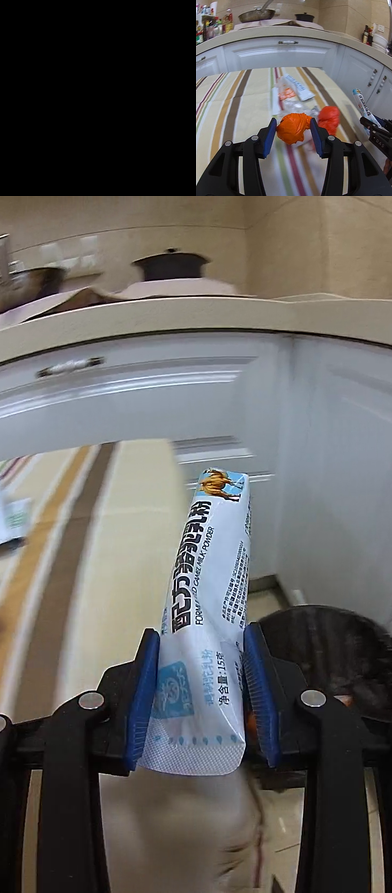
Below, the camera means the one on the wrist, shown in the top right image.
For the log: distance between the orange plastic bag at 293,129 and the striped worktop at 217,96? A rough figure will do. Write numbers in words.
three hundred twelve millimetres
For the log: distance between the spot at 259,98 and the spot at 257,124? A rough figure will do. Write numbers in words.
ninety-one millimetres
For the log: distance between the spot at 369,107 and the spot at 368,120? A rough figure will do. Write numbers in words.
four hundred forty-three millimetres
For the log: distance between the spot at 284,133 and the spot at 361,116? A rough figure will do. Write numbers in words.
two hundred fifty-three millimetres
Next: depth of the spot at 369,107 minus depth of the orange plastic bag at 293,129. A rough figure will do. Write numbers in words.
three hundred forty-two millimetres
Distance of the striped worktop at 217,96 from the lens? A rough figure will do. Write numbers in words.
two hundred fifty-four millimetres
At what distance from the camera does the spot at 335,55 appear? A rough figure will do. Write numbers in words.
six hundred forty-seven millimetres
